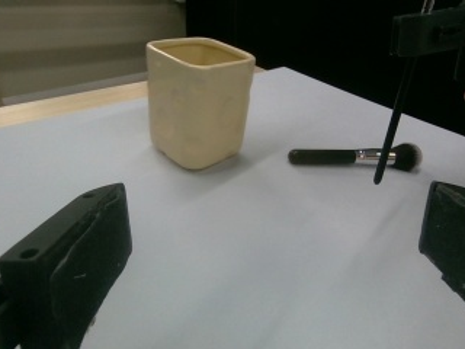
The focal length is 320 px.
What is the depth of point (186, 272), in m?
0.224
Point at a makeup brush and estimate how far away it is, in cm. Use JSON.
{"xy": [406, 154], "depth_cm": 36.8}
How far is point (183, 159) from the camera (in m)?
0.308
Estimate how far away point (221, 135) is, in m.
0.309
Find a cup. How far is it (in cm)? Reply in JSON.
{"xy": [201, 69], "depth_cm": 25.5}
